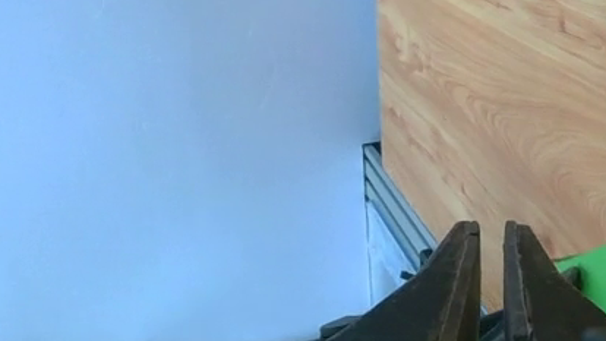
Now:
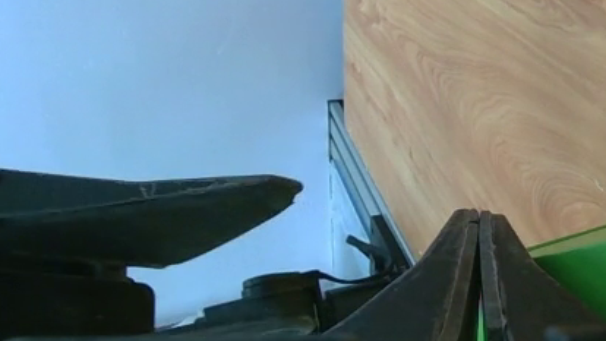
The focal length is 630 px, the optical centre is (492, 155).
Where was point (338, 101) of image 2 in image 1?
[374, 144]
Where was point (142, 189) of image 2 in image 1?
moved
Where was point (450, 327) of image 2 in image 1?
on the gripper
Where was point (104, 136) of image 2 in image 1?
[158, 193]
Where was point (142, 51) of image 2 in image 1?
[193, 111]
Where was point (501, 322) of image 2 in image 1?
on the gripper
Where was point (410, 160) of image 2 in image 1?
[462, 195]
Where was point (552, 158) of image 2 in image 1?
out of view
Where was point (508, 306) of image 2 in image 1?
on the gripper
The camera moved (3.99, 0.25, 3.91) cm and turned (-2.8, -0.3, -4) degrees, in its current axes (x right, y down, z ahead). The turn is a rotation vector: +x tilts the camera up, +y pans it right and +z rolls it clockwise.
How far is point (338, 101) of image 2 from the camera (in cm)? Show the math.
Match in image 1: (374, 144)
Lens distortion: small
Without the rotation = (374, 144) rotated by (2.8, 0.3, 4) degrees = (379, 105)
Shift in x = 379 - 338 = 41 px
Pixels from centre = 379 - 492 = -113 px
Depth = (focal length · move right - pixels from centre · move ahead) / shift = (630 · 3.99 - (-113) · 3.91) / 41 = (2513.7 - (-441.83)) / 41 = 2955.53 / 41 = 72.1 cm
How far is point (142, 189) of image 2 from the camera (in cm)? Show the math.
Match in image 1: it moved, so can't triangulate
Depth ≈ 17.4 cm
